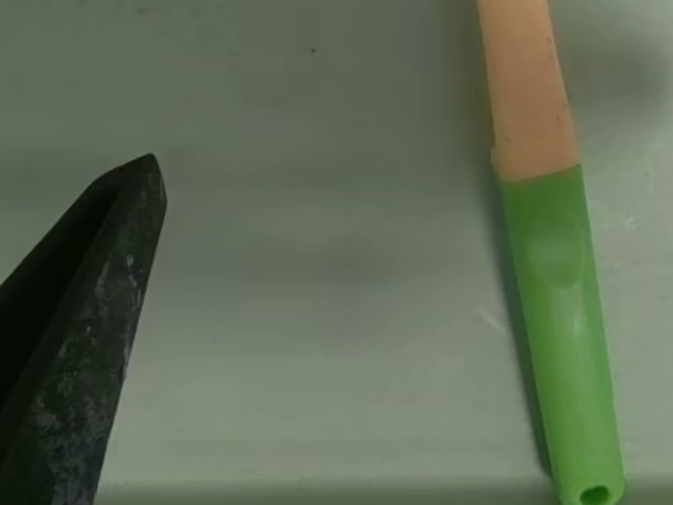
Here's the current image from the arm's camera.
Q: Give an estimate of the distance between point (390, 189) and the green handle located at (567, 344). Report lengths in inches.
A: 1.7 inches or so.
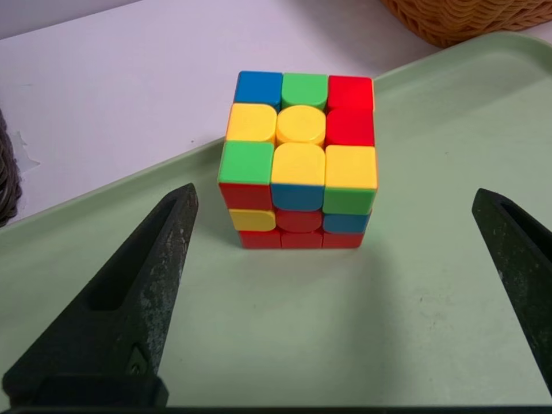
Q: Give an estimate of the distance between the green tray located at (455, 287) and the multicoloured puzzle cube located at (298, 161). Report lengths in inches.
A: 3.7 inches or so.
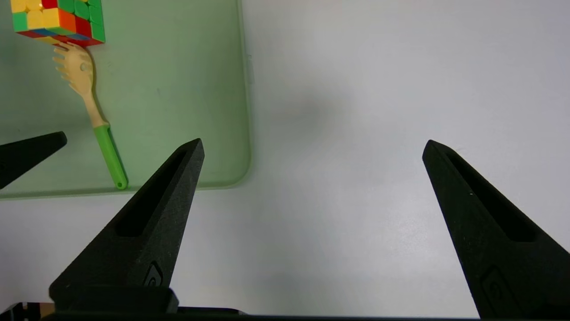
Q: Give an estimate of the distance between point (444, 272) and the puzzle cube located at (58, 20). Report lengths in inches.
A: 18.0 inches or so.
